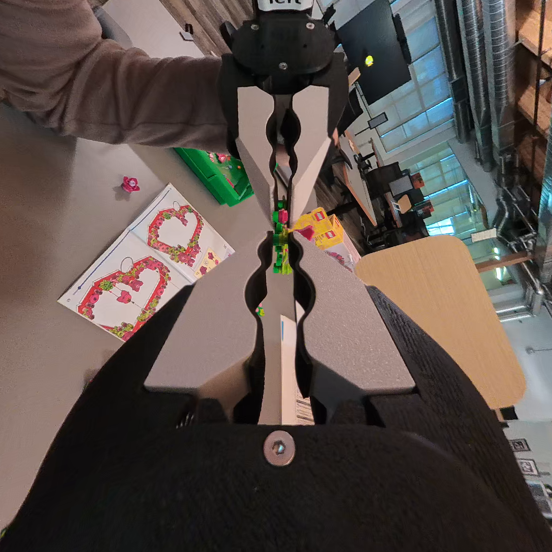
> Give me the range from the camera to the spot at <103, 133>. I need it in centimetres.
Somewhere near 29.5cm.
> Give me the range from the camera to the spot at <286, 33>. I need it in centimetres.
Somewhere near 18.3cm.
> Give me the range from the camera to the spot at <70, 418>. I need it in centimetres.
Somewhere near 6.2cm.
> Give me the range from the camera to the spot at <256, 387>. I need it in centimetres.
Somewhere near 46.6cm.
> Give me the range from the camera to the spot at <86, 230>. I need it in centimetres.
Somewhere near 32.2cm.
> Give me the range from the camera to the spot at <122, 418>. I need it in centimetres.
Somewhere near 6.2cm.
